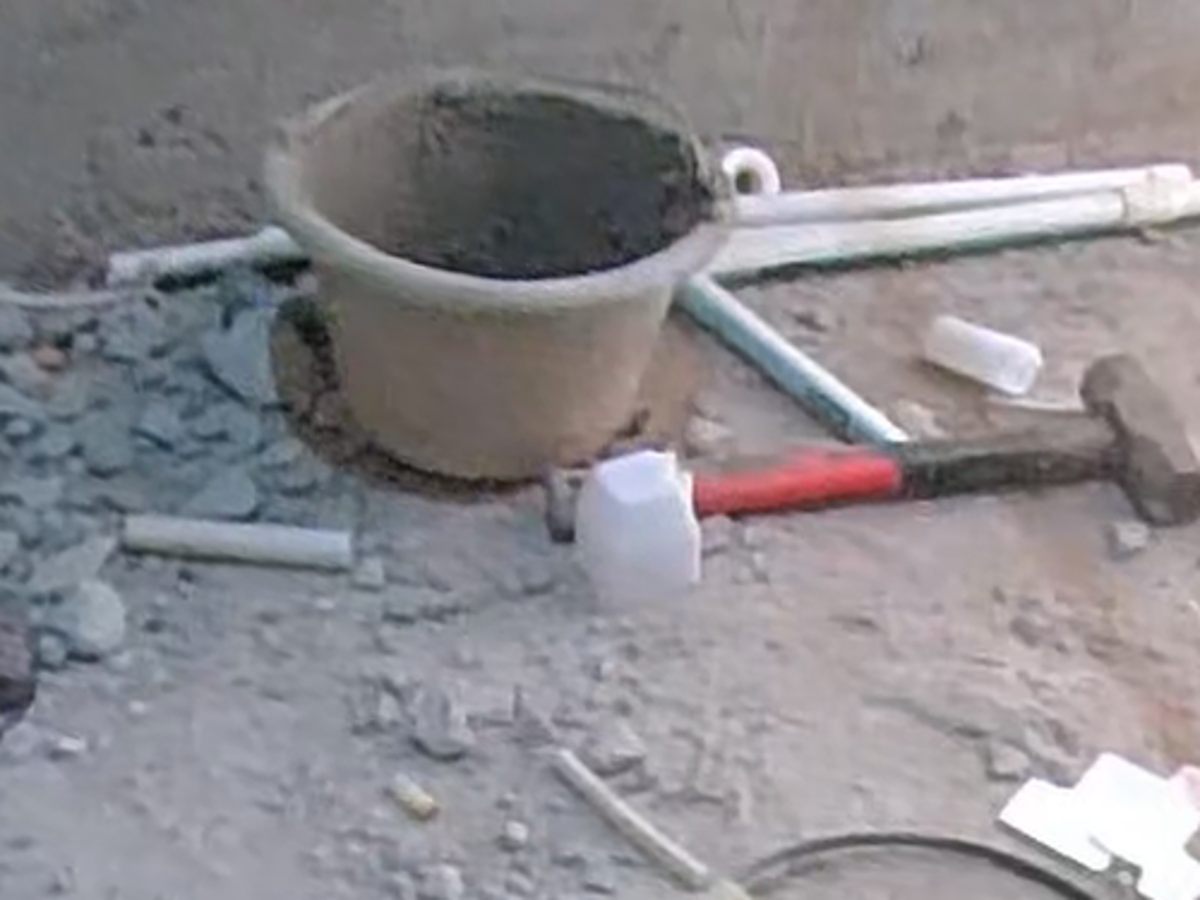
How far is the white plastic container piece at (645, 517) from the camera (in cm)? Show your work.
Opposite edges: (637, 451), (637, 603)
Physical span ~ 8.0 cm
Span in the image = 603 - 451 = 152 px
Focal length ~ 1820 px
Depth = focal length * physical span / span in the image = 1820 * 8.0 / 152 = 95.8 cm
